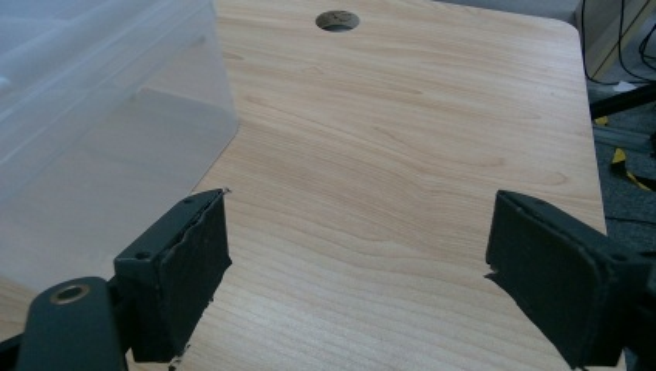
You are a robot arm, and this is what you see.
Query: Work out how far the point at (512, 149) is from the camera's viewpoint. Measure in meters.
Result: Maybe 0.253 meters.
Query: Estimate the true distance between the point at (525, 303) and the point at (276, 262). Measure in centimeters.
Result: I'd say 14.4 centimeters.
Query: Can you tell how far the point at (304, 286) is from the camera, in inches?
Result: Roughly 7.5 inches from the viewpoint.
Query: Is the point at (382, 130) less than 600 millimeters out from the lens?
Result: Yes.
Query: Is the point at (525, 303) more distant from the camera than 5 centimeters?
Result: Yes.
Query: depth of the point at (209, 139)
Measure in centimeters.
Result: I'd say 23.8 centimeters.
